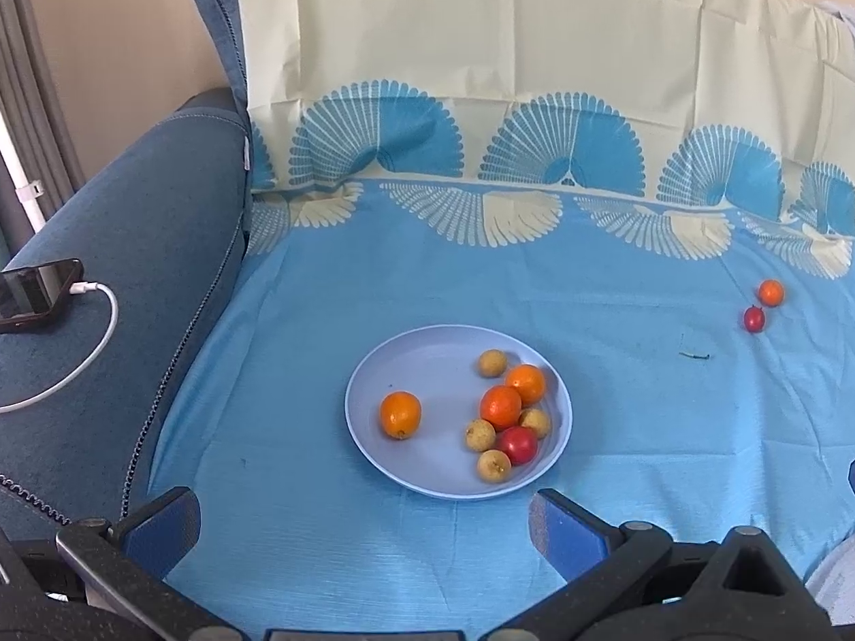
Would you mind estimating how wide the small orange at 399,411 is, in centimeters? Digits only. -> 3.4
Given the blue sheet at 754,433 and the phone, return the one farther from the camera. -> blue sheet
